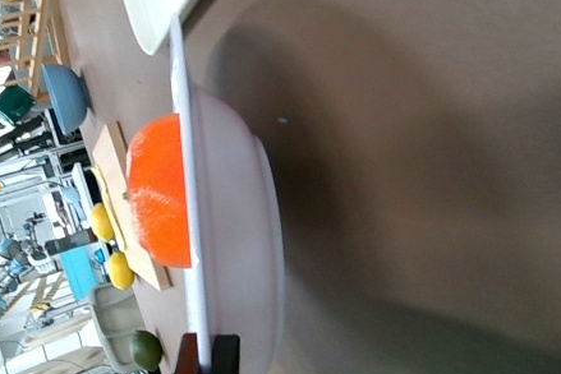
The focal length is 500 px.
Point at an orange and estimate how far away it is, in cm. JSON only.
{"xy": [157, 203], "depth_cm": 19.8}
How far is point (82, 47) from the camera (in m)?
0.773
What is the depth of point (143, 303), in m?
1.085
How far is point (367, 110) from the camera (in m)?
0.173
